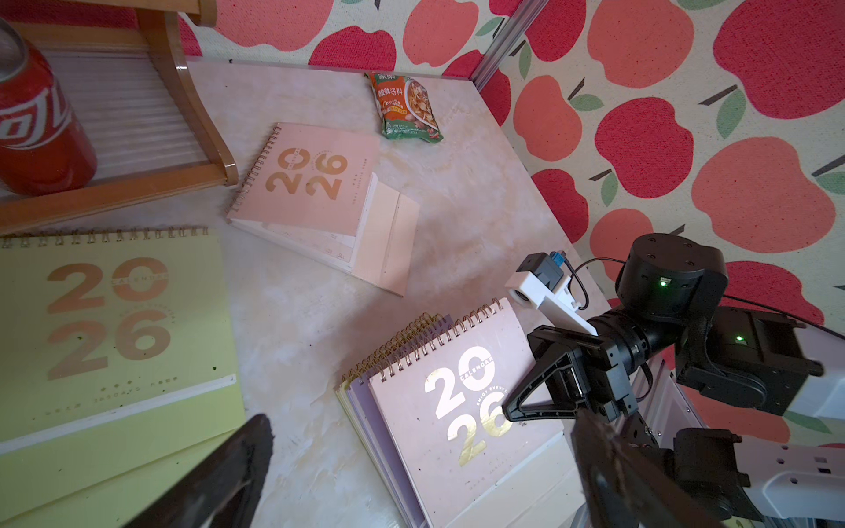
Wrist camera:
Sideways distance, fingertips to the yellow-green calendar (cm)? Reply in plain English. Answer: 21.9 cm left.
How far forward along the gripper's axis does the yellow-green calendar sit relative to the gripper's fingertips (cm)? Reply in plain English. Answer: Roughly 9.2 cm ahead of the tips.
